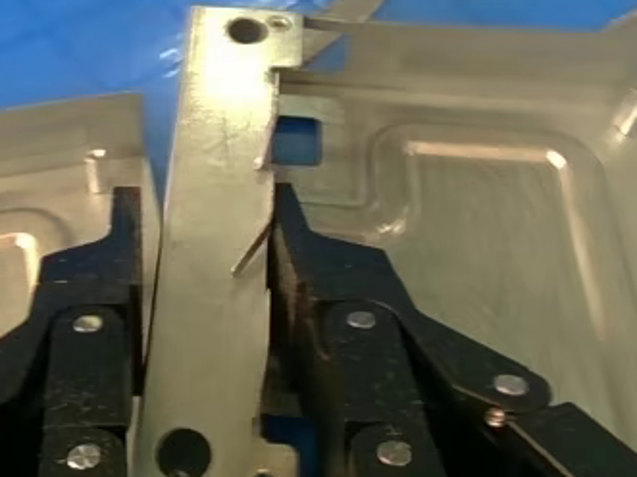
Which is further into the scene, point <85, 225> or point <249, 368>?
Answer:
point <85, 225>
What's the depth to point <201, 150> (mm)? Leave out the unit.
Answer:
164
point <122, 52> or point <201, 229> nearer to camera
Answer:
point <201, 229>
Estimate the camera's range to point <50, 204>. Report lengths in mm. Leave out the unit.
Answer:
187
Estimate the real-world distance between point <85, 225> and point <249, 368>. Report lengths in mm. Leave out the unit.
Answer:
65
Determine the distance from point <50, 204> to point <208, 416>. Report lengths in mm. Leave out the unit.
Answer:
76
